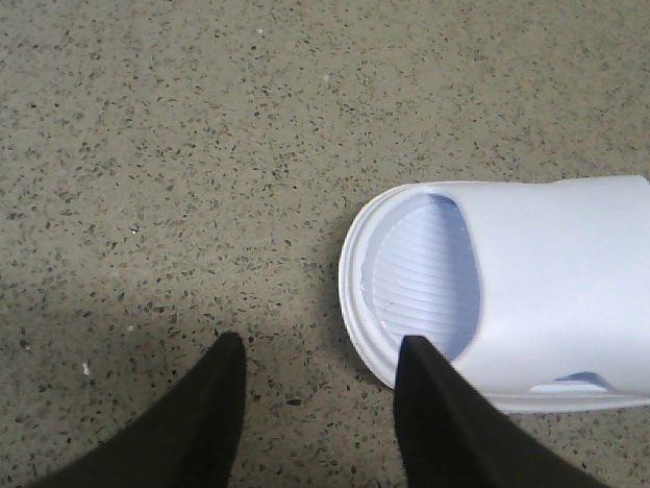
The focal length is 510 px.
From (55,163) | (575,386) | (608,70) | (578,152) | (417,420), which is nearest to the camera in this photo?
(417,420)

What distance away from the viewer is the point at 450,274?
0.205m

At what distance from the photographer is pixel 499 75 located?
0.298m

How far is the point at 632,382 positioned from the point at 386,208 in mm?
108

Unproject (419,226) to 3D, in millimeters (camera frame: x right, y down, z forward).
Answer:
(40, -7, 217)

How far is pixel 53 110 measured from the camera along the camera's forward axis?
8.86 inches

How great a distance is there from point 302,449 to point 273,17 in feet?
0.712

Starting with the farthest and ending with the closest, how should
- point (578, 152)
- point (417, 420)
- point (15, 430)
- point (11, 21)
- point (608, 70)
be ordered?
1. point (608, 70)
2. point (578, 152)
3. point (11, 21)
4. point (15, 430)
5. point (417, 420)

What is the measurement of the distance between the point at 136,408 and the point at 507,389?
0.432ft

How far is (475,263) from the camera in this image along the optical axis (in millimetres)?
191

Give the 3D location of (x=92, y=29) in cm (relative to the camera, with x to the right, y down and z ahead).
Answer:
(-11.3, -10.4, 24.7)

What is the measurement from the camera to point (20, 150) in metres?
0.214

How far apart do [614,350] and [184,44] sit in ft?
0.759

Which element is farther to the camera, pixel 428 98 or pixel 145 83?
pixel 428 98

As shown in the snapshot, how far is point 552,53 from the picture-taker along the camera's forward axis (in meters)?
0.317

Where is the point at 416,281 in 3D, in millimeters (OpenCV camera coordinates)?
(36, 15, 205)

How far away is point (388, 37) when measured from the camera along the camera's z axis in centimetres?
29.1

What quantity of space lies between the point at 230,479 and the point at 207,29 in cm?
21.0

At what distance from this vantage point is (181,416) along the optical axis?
0.079m

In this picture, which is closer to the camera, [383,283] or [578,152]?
[383,283]

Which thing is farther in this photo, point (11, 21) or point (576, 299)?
point (11, 21)

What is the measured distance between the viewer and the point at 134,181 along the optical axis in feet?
0.719

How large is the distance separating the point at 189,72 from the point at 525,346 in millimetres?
194
